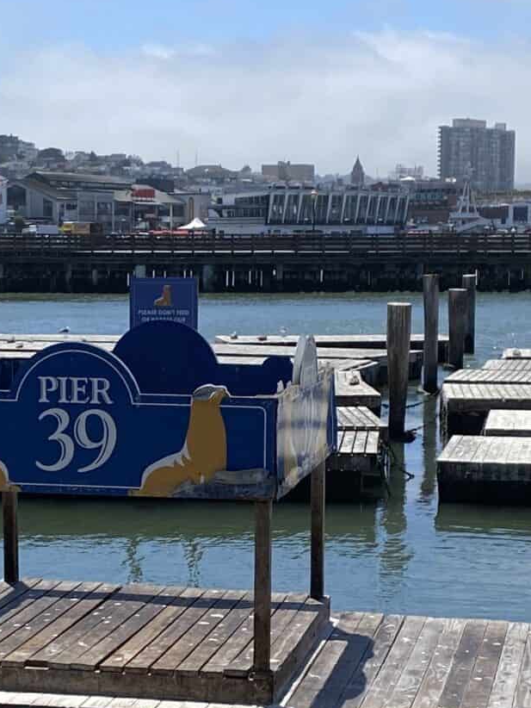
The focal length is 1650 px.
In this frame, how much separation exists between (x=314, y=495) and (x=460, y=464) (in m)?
8.86

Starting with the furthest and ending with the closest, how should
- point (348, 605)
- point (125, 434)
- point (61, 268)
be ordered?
point (61, 268) > point (348, 605) > point (125, 434)

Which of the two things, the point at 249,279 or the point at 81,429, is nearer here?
the point at 81,429

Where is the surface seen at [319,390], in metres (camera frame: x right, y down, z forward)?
(0.31, 0.21, 9.49)

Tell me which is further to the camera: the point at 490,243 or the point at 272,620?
the point at 490,243

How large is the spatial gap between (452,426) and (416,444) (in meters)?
0.79

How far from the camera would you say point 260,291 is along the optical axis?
71.2 metres

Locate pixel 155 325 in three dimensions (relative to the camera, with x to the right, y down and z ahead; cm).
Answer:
(-66, -17, 995)

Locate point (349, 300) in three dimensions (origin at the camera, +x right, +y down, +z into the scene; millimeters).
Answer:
(3410, -2167, 67201)

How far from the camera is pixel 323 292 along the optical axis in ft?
232

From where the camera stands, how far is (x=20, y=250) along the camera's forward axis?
2877 inches

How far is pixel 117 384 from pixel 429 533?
958 cm

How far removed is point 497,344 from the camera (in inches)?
1767

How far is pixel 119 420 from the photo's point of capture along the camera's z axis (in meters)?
8.23

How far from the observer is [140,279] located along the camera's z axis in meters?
14.7

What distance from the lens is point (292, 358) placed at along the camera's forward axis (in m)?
9.46

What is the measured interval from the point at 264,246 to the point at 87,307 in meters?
16.8

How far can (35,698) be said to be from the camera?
26.5 feet

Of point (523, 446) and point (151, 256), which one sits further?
point (151, 256)

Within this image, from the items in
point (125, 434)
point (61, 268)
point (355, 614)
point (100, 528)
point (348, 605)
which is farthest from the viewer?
point (61, 268)

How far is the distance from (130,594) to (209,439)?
1964mm

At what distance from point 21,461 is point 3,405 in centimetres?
30

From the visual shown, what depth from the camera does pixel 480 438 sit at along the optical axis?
20.4m
